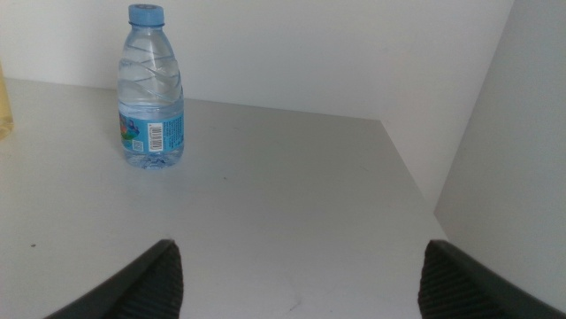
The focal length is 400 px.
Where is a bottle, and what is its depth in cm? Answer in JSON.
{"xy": [150, 88], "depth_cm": 40.4}
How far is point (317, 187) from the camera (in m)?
0.46
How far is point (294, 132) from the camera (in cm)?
58.9
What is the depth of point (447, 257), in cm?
10.3
